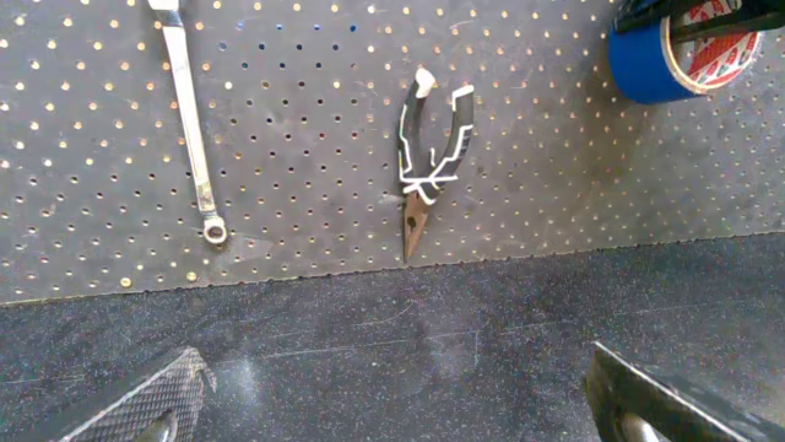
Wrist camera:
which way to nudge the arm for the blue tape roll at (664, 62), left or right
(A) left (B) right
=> (B) right
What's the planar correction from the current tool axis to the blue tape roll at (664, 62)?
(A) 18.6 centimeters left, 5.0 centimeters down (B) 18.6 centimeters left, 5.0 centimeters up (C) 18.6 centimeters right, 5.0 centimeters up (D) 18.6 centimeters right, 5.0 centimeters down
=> (C) 18.6 centimeters right, 5.0 centimeters up
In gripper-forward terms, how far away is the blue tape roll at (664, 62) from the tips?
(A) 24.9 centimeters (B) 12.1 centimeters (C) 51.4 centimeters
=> (A) 24.9 centimeters
